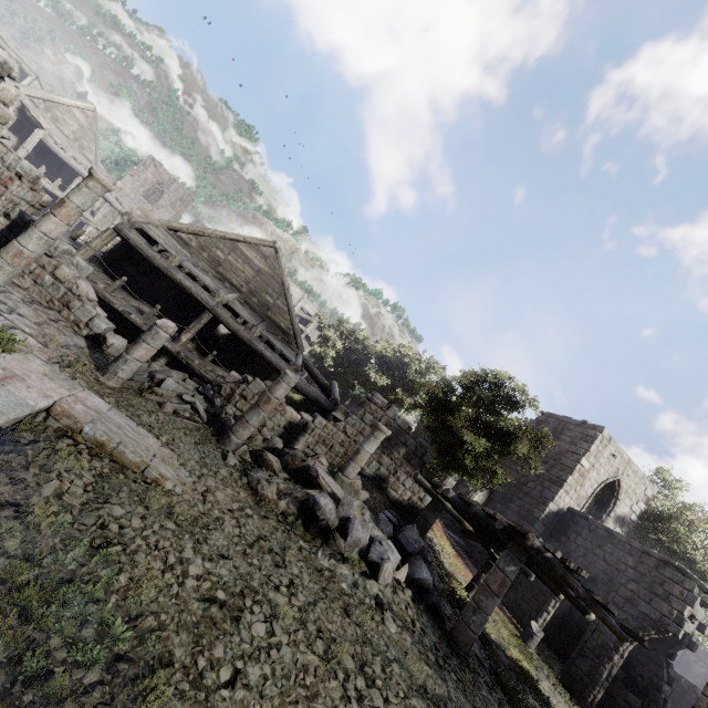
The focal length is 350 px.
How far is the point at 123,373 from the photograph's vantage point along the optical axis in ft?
30.1

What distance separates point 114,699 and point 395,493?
12029mm

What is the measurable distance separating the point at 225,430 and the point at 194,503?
145 inches

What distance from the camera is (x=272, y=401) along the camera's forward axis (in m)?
10.2

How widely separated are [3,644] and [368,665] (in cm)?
515

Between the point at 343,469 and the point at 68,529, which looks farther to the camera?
the point at 343,469

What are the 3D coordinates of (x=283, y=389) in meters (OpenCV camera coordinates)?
(-2.03, 1.04, 10.25)

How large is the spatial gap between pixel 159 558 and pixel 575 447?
20885mm

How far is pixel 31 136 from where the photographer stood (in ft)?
67.9

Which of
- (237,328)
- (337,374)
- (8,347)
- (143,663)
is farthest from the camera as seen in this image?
(337,374)

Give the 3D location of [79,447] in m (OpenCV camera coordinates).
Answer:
(-4.77, 1.62, 6.14)

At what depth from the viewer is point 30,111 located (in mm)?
20531

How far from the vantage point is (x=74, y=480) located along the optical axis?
17.7ft

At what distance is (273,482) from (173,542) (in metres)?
3.86

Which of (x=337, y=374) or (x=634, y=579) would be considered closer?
(x=634, y=579)

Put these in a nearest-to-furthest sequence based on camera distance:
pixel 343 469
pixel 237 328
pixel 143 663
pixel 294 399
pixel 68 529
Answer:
pixel 143 663 < pixel 68 529 < pixel 343 469 < pixel 237 328 < pixel 294 399

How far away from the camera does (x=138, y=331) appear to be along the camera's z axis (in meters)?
15.4

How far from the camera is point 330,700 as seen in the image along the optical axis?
16.5 feet

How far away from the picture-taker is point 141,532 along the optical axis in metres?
5.43

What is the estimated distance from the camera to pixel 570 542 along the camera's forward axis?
17516 millimetres

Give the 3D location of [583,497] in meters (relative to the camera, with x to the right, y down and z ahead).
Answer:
(12.36, 7.71, 19.06)

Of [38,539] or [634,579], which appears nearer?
[38,539]

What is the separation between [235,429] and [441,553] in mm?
10862
